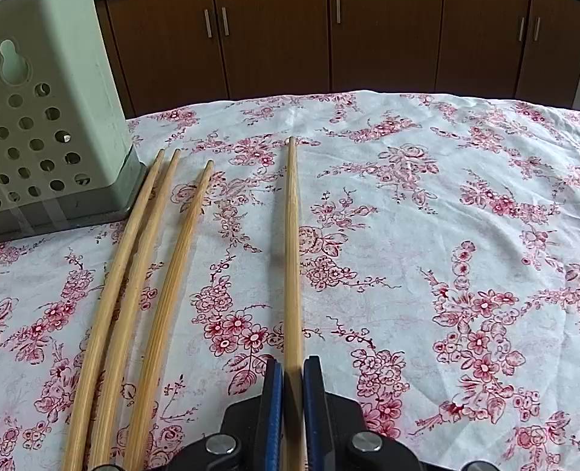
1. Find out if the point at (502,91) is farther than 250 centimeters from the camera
no
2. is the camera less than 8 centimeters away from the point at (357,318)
no
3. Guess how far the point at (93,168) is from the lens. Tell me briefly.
I'd estimate 17.1 centimeters.
